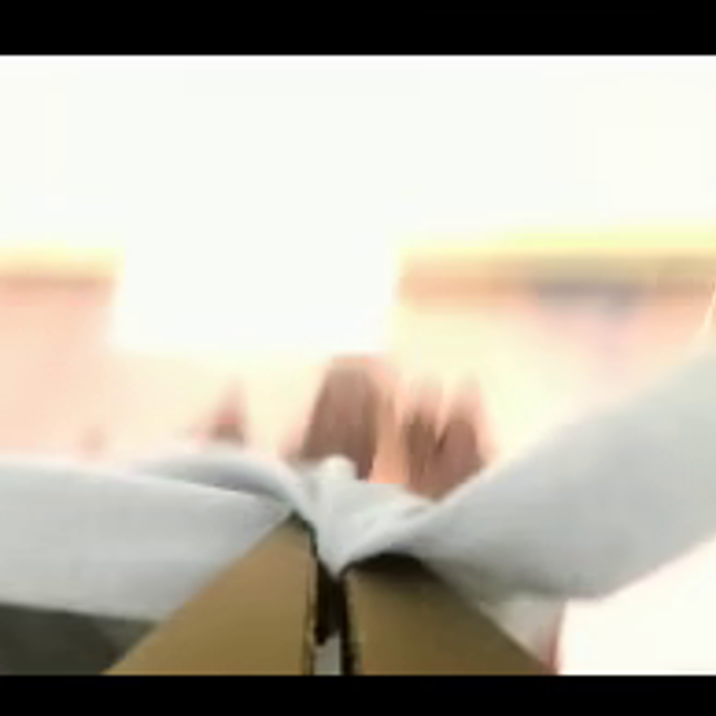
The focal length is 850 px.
- camera range gap the surface at <381, 544> over the surface at <263, 647>: 3 centimeters
- Euclidean distance the surface at <381, 544> to the surface at <459, 614>: 3 centimeters
- dist the surface at <400, 614> to the surface at <175, 621>: 4 centimeters
- the surface at <256, 581> distance from lens: 14 centimeters
- est. distance the surface at <500, 651> to the surface at <256, 581>: 4 centimeters
- the surface at <400, 614> z distance from camera: 13 centimeters
- distance from camera to the surface at <175, 621>: 13 centimeters
